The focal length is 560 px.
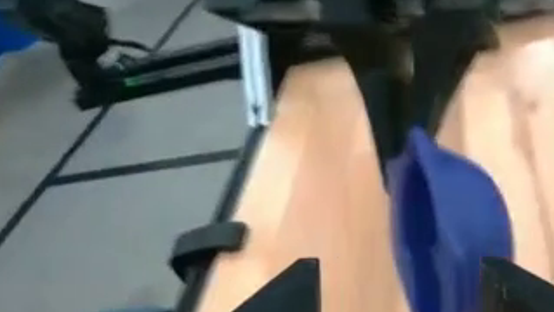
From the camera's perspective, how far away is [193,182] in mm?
2083

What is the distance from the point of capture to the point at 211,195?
6.493 ft

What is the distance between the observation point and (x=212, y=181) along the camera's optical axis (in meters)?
2.04

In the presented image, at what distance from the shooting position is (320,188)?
43.0 cm

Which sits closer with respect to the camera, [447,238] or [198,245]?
[447,238]

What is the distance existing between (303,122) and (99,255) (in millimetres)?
1591

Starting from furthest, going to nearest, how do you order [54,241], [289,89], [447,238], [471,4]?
[54,241] > [289,89] > [471,4] > [447,238]

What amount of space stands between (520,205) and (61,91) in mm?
3359

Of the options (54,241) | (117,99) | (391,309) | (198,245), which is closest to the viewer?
(391,309)

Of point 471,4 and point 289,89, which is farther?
point 289,89

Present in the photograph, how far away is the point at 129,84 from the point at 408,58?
0.52 meters

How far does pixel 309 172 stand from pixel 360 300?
0.476ft

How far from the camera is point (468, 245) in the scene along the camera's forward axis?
0.439 ft

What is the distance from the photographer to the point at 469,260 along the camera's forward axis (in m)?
0.13

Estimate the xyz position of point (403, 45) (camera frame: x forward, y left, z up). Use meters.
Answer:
(0.225, -0.052, 0.045)

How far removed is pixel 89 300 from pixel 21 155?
1.32 metres

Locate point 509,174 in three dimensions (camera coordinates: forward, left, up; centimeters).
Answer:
(36.6, -15.8, -1.2)

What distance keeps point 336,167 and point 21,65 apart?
394.5 centimetres

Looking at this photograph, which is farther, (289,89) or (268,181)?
(289,89)

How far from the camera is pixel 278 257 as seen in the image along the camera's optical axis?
38.6 cm

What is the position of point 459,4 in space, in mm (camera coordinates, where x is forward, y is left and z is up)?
(211, -70, 58)

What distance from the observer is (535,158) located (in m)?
0.37

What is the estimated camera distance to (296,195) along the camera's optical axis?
434mm
